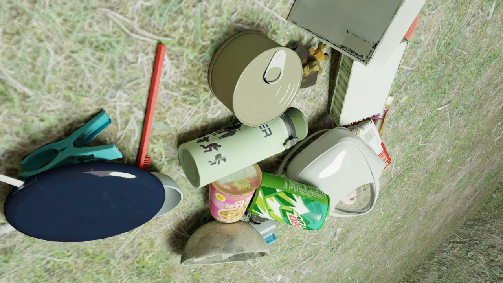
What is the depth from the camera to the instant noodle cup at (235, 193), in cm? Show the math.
Edge pixels: (209, 205), (261, 181)
Physical size across the line of sight ≈ 10.5 cm
Apparent size = √((261 − 209)² + (205 − 181)²) = 57 px
Focal length ≈ 360 px
Distance from the camera = focal length × physical size ÷ apparent size = 360 × 10.5 ÷ 57 = 66.3 cm
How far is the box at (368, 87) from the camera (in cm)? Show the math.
Edge pixels: (404, 38), (336, 125)
Physical size across the line of sight ≈ 21.4 cm
Apparent size = √((404 − 336)² + (125 − 38)²) = 110 px
Distance from the camera = focal length × physical size ÷ apparent size = 360 × 21.4 ÷ 110 = 70.0 cm
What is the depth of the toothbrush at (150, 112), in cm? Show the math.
Edge pixels: (159, 43), (142, 168)
Physical size across the line of sight ≈ 18.1 cm
Apparent size = √((159 − 142)² + (168 − 43)²) = 126 px
Distance from the camera = focal length × physical size ÷ apparent size = 360 × 18.1 ÷ 126 = 51.7 cm
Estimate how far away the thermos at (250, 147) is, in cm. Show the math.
Edge pixels: (182, 169), (307, 121)
Physical size across the line of sight ≈ 23.0 cm
Apparent size = √((307 − 182)² + (169 − 121)²) = 134 px
Distance from the camera = focal length × physical size ÷ apparent size = 360 × 23.0 ÷ 134 = 61.8 cm
